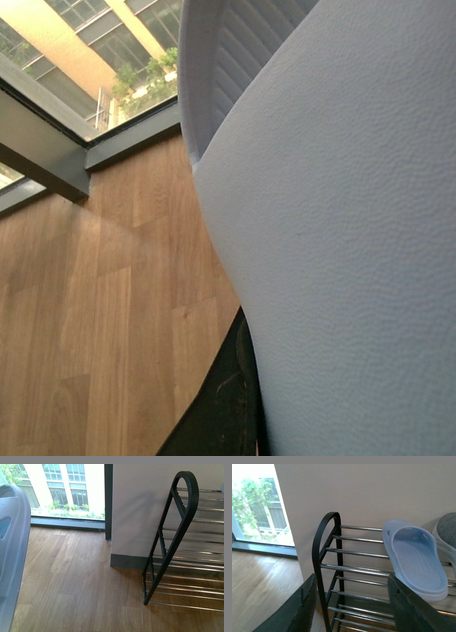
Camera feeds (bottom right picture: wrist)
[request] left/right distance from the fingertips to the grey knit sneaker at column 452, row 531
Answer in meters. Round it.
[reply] That's 0.22 m right.
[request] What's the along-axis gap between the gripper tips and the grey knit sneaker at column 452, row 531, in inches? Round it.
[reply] The grey knit sneaker at column 452, row 531 is 8 in ahead.
